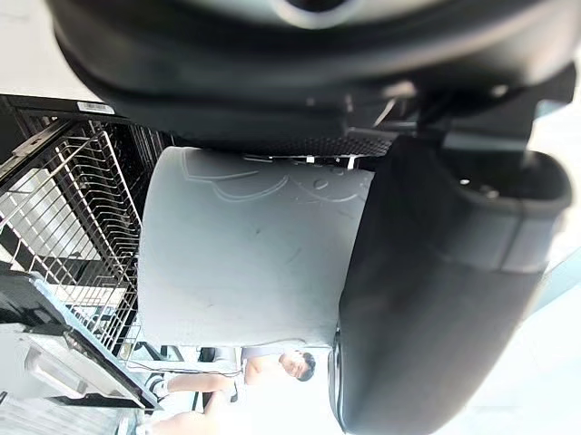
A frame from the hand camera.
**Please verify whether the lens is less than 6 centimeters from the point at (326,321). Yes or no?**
no

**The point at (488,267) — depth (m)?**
The point at (488,267) sits about 0.044 meters away.

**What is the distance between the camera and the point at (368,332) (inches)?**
I'd say 2.5 inches.

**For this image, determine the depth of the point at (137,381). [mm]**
It's roughly 518 millimeters from the lens.

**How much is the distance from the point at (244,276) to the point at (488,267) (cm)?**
About 5.6 centimeters, straight-line.

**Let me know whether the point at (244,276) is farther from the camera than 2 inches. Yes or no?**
yes

